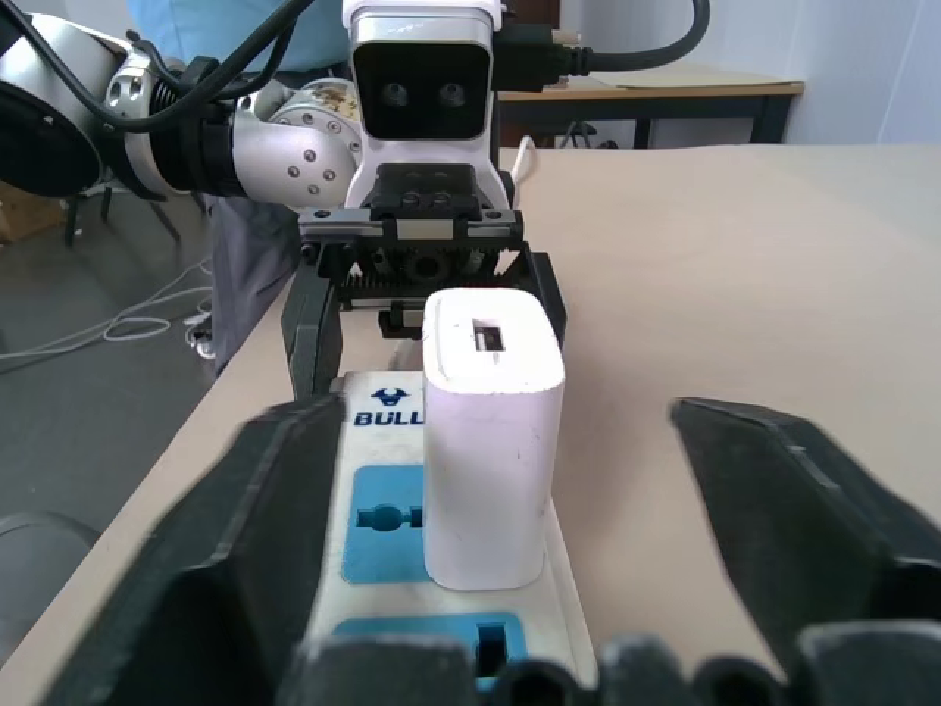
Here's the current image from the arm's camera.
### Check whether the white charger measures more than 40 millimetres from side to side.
no

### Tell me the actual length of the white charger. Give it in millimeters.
58

